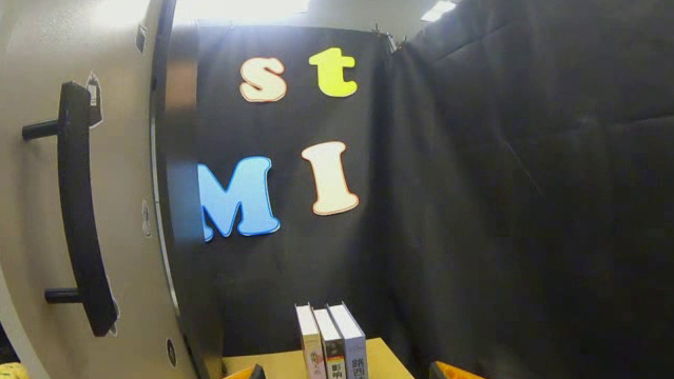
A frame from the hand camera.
Is pixel <525, 310> or pixel <406, 222> the nearer one? Use a full sentence.
Looking at pixel <525, 310> and pixel <406, 222>, the camera sits closer to pixel <525, 310>.
Is pixel <294, 252> or pixel <191, 214> the nearer one? Use a full sentence.
Looking at pixel <294, 252> and pixel <191, 214>, the camera sits closer to pixel <191, 214>.
From the camera, how far is pixel <341, 240>? No need to be exact. Use a full sentence.
By my estimate, pixel <341, 240> is 116 centimetres from the camera.
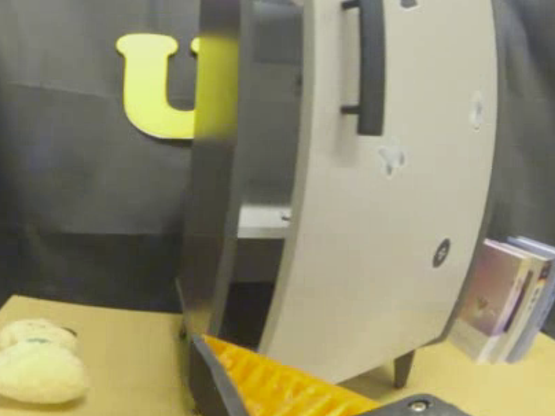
Is pixel <136, 372> or the cream plush toy at <39, 368> the nearer one? Use a full sentence.
Looking at pixel <136, 372> and the cream plush toy at <39, 368>, the camera sits closer to the cream plush toy at <39, 368>.
Is pixel <169, 402> or pixel <154, 30> the nearer one? Use a full sentence.
Looking at pixel <169, 402> and pixel <154, 30>, the camera sits closer to pixel <169, 402>.
From the camera, how far is pixel <342, 319>? No need to be exact. Use a full sentence.
By my estimate, pixel <342, 319> is 52 centimetres from the camera.
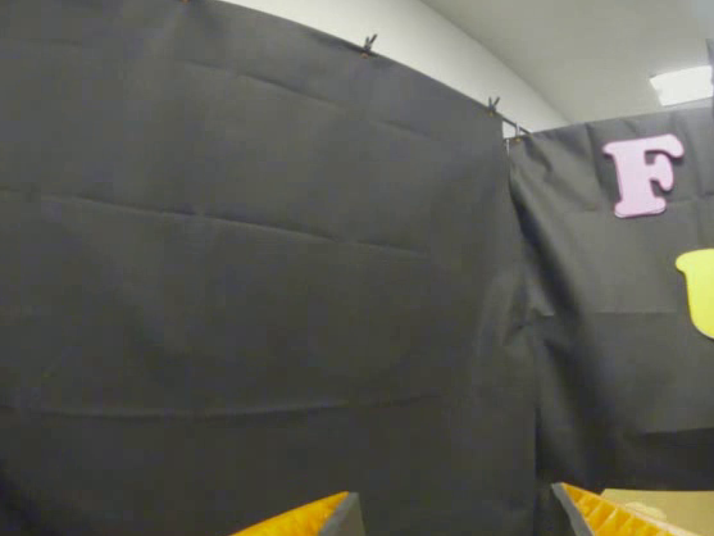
Is pixel <690, 23> or pixel <365, 205> the nearer one? Use a full sentence.
Looking at pixel <690, 23> and pixel <365, 205>, the camera sits closer to pixel <365, 205>.
Is pixel <419, 391> or pixel <408, 246> the nearer one? Use a full sentence.
Looking at pixel <419, 391> and pixel <408, 246>, the camera sits closer to pixel <419, 391>.
From the camera, how far is pixel <400, 435>? No need to be exact. Use a full sentence.
By my estimate, pixel <400, 435> is 96 centimetres from the camera.
